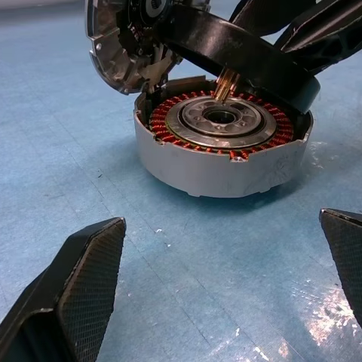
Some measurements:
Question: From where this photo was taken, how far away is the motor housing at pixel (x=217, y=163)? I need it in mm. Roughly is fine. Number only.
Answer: 121

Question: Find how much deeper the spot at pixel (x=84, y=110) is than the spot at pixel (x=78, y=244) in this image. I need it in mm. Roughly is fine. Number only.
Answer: 141

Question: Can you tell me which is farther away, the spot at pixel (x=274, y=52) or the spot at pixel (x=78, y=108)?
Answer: spot at pixel (x=78, y=108)

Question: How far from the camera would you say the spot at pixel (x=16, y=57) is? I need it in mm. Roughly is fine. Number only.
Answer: 306

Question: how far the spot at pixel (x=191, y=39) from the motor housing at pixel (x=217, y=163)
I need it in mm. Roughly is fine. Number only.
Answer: 49

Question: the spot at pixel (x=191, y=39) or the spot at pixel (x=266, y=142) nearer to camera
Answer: spot at pixel (x=191, y=39)

